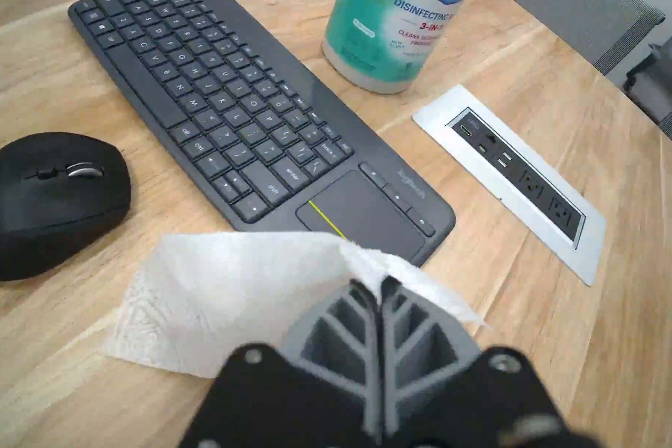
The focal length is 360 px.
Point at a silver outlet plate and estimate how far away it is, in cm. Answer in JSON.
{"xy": [580, 254], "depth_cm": 35.5}
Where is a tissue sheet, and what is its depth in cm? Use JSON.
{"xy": [206, 295], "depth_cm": 14.2}
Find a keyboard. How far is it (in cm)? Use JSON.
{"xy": [265, 139], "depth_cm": 25.4}
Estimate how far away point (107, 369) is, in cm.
15.5
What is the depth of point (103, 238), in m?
0.188
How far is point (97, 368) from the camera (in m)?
0.153
